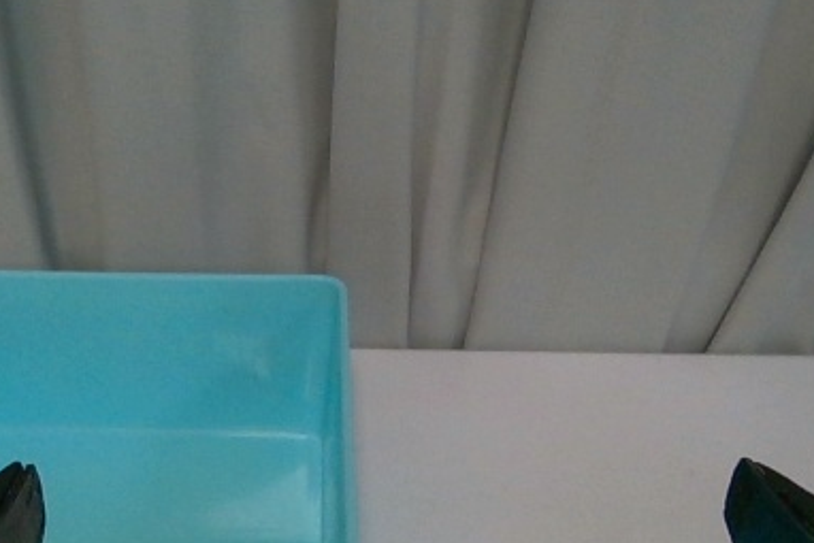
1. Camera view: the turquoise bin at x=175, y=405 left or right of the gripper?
left
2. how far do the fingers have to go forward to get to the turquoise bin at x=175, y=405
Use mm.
304
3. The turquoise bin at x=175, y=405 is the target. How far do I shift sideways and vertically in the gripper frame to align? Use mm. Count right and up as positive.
[-75, -225]
